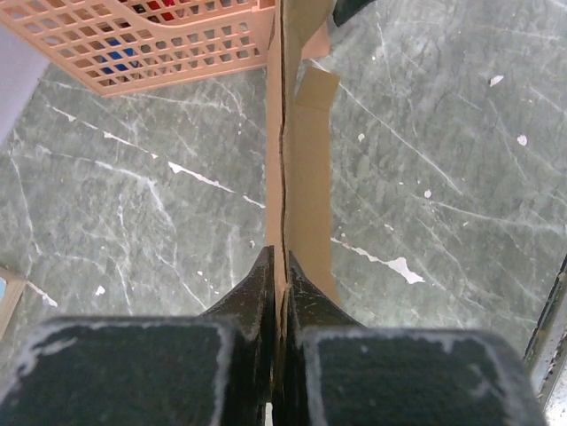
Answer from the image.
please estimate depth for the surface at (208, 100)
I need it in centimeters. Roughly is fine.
It's roughly 44 centimeters from the lens.
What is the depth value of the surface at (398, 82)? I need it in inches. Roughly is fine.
The depth is 15 inches.
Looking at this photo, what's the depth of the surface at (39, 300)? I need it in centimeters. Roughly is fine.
Maybe 44 centimeters.
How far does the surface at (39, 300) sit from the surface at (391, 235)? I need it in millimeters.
444 millimeters
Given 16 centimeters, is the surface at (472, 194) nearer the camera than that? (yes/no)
no
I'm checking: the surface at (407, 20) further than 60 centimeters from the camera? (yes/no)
no
